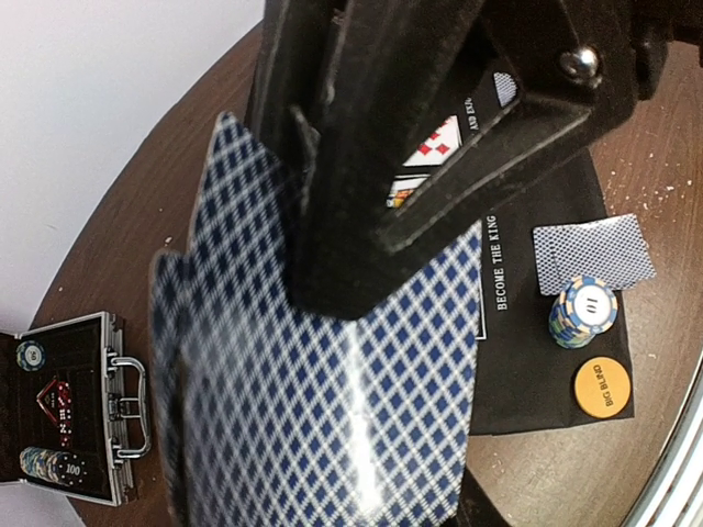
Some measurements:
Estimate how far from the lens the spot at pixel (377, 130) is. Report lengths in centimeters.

That's 4.4 cm.

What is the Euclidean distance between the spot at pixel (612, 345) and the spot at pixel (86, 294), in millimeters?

My estimate is 573 mm.

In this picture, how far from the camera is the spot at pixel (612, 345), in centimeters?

The spot at pixel (612, 345) sits about 24.8 cm away.

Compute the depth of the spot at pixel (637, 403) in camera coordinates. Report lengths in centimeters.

The spot at pixel (637, 403) sits about 23.4 cm away.

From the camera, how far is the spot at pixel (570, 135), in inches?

2.2 in.

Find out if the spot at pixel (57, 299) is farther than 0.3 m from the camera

Yes

